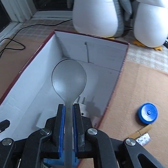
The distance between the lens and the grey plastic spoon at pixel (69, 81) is 13.1 cm.
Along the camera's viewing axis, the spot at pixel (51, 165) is 21.8 cm out.
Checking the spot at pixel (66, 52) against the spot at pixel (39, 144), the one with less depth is the spot at pixel (39, 144).
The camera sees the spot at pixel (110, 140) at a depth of 7.2 cm.
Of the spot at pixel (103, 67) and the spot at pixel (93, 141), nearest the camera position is the spot at pixel (93, 141).
